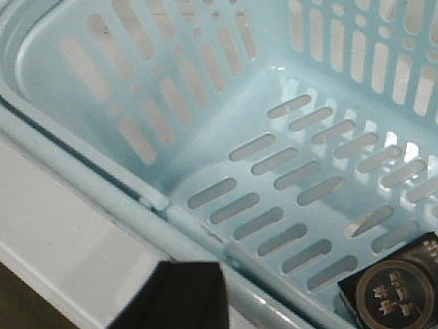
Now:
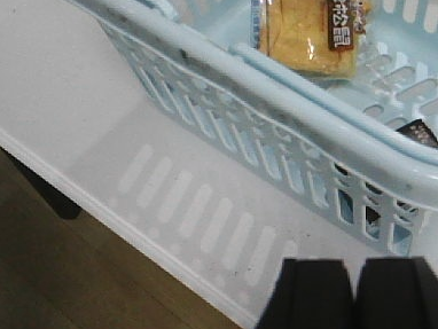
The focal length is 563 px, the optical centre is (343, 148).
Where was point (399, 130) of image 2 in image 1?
[411, 244]
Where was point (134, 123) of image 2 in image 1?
hidden
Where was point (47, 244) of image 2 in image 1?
hidden
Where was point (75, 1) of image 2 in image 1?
[57, 180]
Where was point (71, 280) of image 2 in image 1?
hidden
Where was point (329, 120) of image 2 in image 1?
out of view
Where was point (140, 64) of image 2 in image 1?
hidden
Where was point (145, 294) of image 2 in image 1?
out of view
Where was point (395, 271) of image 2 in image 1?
on the gripper
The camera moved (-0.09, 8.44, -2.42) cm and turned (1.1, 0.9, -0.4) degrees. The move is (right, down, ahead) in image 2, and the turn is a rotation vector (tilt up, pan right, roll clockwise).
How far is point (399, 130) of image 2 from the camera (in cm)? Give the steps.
Same point in image 1: (411, 244)
Lens distortion: small
Without the rotation = (411, 244) rotated by (-1.1, -0.9, 0.4) degrees = (402, 255)
Shift in y = 255 - 130 = 125 px
Pixels from centre = 255 - 148 = 107 px
Depth = (focal length × move down - pixels from centre × move ahead) / shift = (563 × 8.44 - 107 × (-2.42)) / 125 = (4751.72 - (-258.94)) / 125 = 5010.66 / 125 = 40.1 cm
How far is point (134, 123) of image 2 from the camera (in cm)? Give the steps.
Same point in image 1: hidden, so can't triangulate
Estimated depth ≈ 43.6 cm
